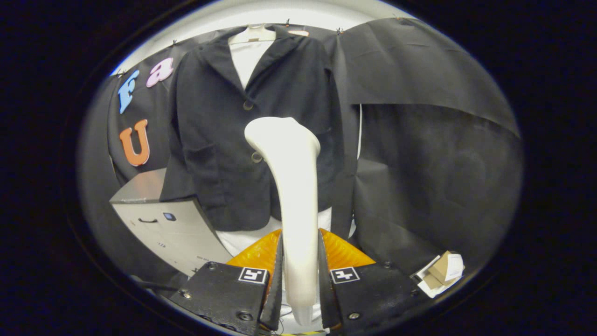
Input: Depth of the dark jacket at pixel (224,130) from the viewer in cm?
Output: About 26.5 cm
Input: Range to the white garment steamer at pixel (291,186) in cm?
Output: About 12.6 cm
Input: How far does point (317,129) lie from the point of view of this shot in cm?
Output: About 33.5 cm
